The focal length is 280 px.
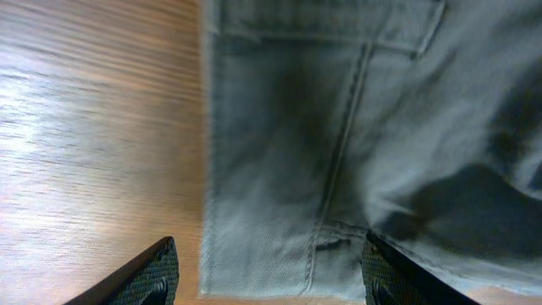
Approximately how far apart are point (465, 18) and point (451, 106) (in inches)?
1.01

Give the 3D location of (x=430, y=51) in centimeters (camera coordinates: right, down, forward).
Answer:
(4.3, -2.7, 7.3)

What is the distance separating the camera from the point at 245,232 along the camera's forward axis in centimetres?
11.4

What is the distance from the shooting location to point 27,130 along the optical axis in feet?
0.27

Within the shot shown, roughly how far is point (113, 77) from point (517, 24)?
110mm

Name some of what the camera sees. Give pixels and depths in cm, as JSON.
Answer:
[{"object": "shorts", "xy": [340, 127], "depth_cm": 8.6}]

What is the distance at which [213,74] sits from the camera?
7.6 cm

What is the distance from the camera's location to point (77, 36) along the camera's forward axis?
0.230ft

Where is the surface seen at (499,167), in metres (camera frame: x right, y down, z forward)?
(0.082, 0.005, 0.098)

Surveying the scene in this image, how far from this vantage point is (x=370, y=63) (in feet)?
0.24

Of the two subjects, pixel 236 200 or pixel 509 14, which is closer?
pixel 509 14

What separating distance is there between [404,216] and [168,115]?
96mm

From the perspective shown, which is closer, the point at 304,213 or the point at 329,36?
the point at 329,36

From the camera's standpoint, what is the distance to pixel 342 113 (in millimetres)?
83

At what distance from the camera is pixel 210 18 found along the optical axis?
6.8 cm

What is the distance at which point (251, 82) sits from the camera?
3.04 inches

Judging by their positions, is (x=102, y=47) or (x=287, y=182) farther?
(x=287, y=182)

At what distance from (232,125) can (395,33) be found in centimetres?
5.2
